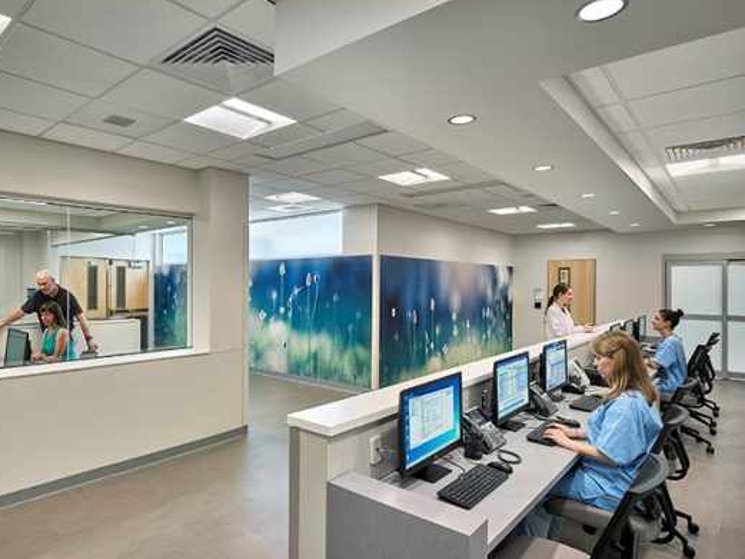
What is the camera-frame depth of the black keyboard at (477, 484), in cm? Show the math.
Edge pixels: (448, 503), (499, 465)
Real span parallel to the image plane ≈ 27.0 cm
Apparent span = sqrt((499 - 448)^2 + (503 - 465)^2) = 64 px
Focal length ≈ 460 px
Depth = focal length * real span / apparent span = 460 * 27.0 / 64 = 194.1 cm
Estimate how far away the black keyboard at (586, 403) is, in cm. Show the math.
Edge pixels: (569, 406), (603, 398)
Real span parallel to the image plane ≈ 26.2 cm
Apparent span = sqrt((603 - 569)^2 + (406 - 398)^2) = 35 px
Depth = focal length * real span / apparent span = 460 * 26.2 / 35 = 344.3 cm
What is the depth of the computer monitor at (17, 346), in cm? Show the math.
Edge pixels: (15, 327), (15, 366)
Real span parallel to the image plane ≈ 31.3 cm
Apparent span = 366 - 327 = 39 px
Depth = focal length * real span / apparent span = 460 * 31.3 / 39 = 369.2 cm
